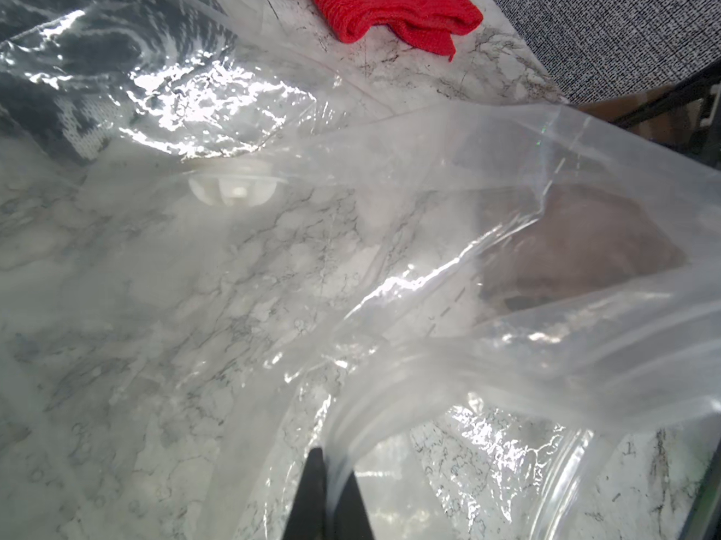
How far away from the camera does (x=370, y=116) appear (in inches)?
13.31

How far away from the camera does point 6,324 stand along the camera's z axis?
0.165 metres

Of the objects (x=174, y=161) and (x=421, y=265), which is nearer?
(x=174, y=161)

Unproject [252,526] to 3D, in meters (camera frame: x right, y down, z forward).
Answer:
(-0.057, 0.125, 0.191)

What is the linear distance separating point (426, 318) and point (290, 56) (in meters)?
0.246

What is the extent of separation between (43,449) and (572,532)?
1.096ft

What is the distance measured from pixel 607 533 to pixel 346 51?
0.433 metres

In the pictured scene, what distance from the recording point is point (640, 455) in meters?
0.343

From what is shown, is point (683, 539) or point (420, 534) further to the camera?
point (683, 539)

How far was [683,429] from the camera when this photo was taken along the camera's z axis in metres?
0.379

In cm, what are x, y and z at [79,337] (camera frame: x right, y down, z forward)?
(-14.9, 3.4, 17.8)

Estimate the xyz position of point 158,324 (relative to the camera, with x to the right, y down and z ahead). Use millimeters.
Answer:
(-116, 30, 199)

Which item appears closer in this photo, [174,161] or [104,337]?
[104,337]

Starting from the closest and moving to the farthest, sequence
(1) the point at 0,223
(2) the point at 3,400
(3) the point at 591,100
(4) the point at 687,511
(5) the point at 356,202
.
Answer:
1. (2) the point at 3,400
2. (1) the point at 0,223
3. (5) the point at 356,202
4. (4) the point at 687,511
5. (3) the point at 591,100

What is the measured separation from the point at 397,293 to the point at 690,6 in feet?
1.699

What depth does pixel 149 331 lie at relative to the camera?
0.195m

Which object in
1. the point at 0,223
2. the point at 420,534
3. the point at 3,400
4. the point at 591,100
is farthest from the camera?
the point at 591,100

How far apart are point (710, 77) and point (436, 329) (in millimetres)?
233

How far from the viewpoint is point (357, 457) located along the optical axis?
0.733 ft

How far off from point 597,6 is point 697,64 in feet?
0.462

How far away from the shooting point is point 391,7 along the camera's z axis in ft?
1.203

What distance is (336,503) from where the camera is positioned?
0.244 feet

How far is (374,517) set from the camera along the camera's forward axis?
0.222 metres
